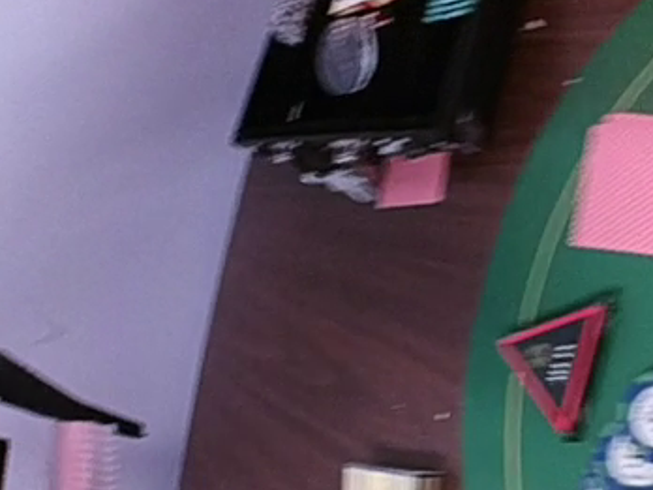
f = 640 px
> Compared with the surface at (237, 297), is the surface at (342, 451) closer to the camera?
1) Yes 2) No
1
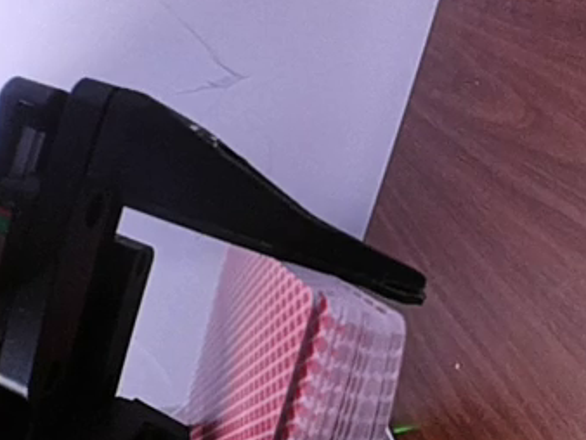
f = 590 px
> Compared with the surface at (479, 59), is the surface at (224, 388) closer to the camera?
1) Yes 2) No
1
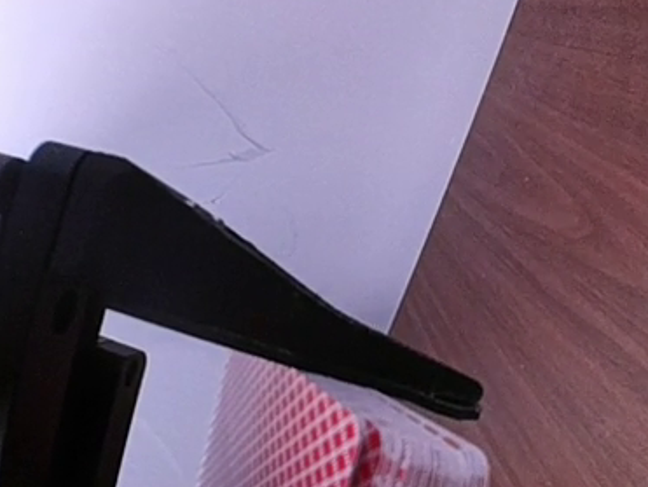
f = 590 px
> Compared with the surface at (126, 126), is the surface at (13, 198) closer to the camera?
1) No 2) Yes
2
